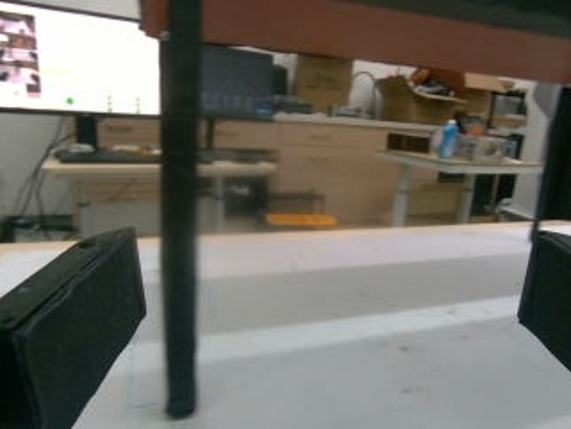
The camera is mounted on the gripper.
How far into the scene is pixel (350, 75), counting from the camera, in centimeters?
267.0 cm

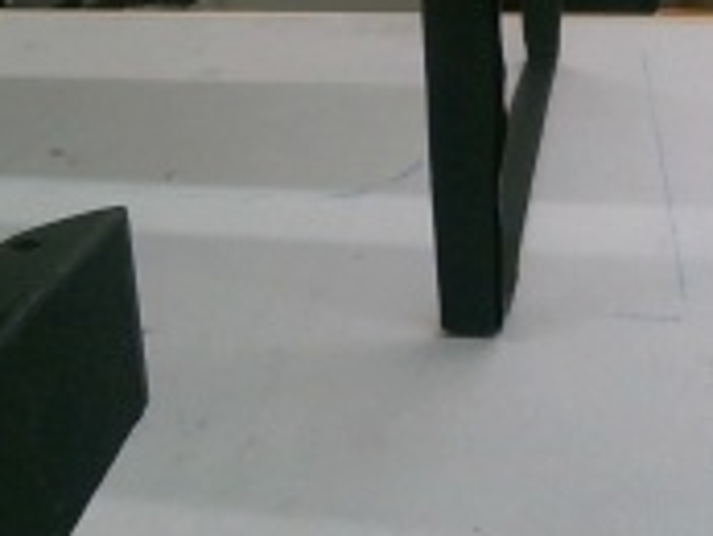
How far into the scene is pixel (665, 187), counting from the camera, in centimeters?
38.0 cm

